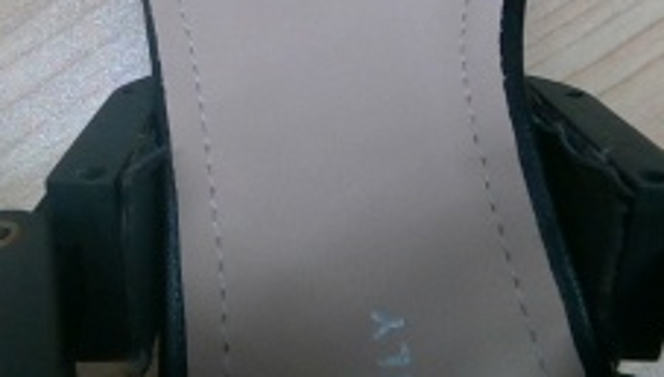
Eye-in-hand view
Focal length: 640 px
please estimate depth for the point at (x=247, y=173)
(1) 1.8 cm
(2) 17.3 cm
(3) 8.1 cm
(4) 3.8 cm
3

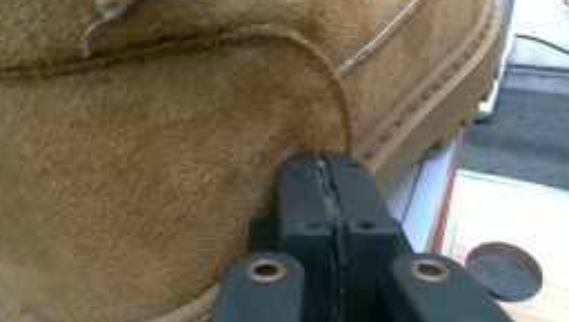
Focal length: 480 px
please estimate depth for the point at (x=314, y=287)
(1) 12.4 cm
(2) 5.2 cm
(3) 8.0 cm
3

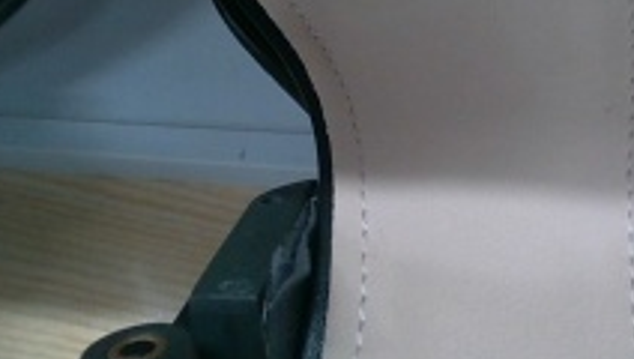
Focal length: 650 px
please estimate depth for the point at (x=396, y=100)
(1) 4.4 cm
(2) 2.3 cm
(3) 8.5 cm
3

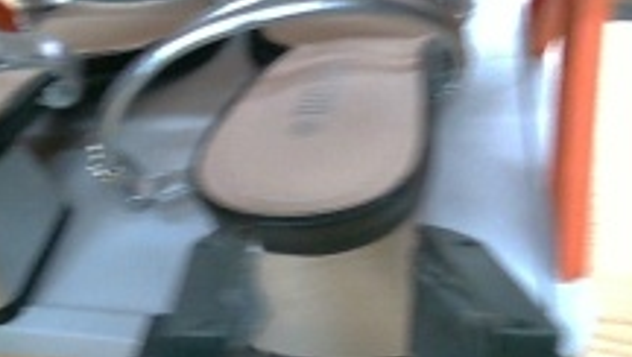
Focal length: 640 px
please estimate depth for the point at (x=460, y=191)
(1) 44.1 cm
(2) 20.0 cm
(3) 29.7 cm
2

